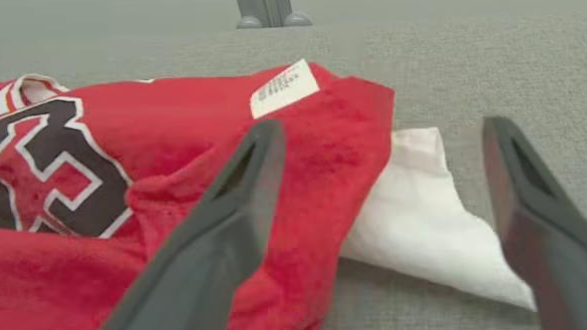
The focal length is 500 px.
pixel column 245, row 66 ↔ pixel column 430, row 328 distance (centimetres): 21.6
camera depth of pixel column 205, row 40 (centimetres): 38.9
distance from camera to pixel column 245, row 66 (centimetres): 33.6
